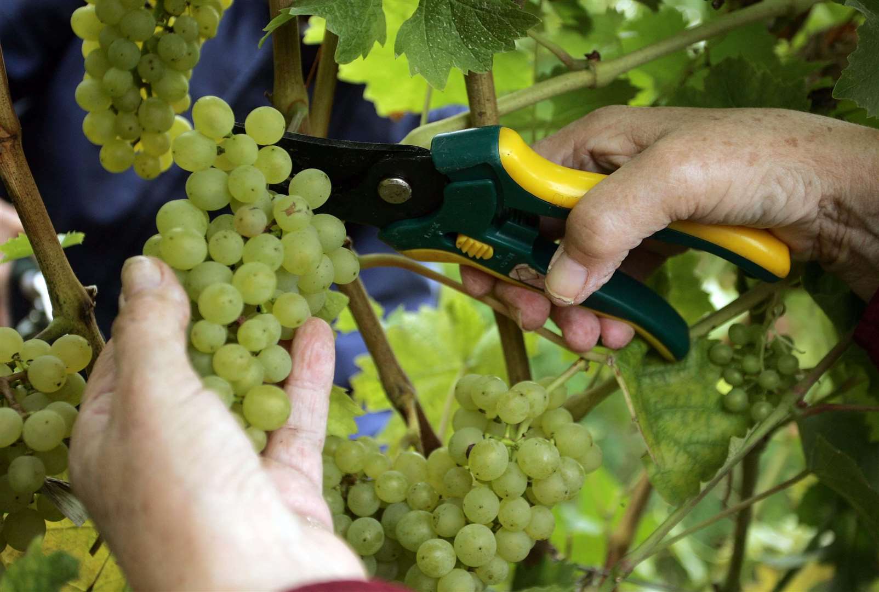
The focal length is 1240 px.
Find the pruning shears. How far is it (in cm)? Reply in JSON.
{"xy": [506, 217], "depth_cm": 47.1}
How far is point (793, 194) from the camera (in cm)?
46.6
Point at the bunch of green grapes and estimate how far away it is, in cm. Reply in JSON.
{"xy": [249, 257], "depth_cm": 38.9}
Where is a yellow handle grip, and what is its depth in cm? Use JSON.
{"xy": [584, 180], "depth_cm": 45.6}
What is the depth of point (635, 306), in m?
0.486
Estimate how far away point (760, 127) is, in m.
0.462
